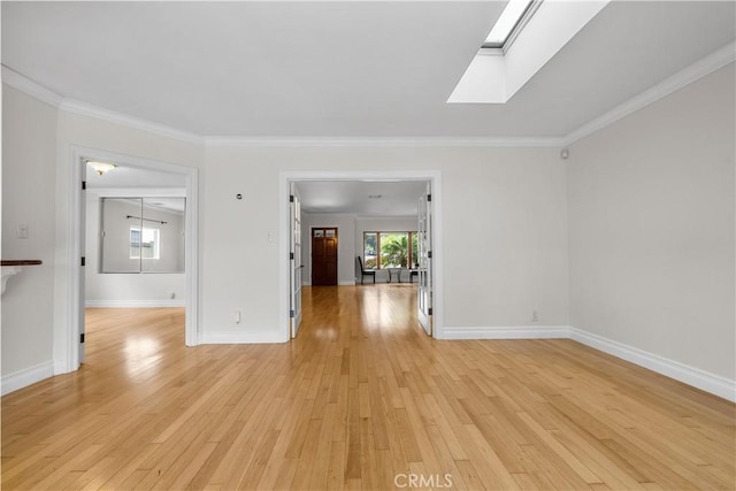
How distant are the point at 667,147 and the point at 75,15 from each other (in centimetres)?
437

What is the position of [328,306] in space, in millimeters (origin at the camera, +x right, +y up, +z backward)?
(-815, -1252, -6699)

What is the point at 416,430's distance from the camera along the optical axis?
192 cm

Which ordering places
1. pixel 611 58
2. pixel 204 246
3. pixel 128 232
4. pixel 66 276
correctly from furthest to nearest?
pixel 128 232
pixel 204 246
pixel 66 276
pixel 611 58

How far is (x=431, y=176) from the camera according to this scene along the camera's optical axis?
4016 millimetres

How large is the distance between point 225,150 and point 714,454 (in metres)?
4.71

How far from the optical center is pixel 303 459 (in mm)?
1665

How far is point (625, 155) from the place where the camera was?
10.4ft

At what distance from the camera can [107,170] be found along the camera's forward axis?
508 centimetres

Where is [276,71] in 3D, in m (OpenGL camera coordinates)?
(-0.70, 1.34, -2.51)

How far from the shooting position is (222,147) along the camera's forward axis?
392 centimetres

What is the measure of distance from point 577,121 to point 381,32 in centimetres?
260

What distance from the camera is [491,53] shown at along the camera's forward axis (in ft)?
9.81

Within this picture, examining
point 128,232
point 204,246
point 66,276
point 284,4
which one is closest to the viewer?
point 284,4

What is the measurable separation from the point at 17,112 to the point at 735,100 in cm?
533

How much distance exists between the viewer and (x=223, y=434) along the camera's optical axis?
6.25ft

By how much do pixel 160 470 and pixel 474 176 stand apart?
3.89 meters

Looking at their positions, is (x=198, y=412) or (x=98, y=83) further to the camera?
(x=98, y=83)

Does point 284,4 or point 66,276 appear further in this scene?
point 66,276

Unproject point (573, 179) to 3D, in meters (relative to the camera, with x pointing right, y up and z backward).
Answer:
(2.46, 0.78, -3.91)

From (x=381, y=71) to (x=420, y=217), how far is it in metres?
2.69

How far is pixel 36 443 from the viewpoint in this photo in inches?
71.4

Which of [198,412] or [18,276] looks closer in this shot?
[198,412]
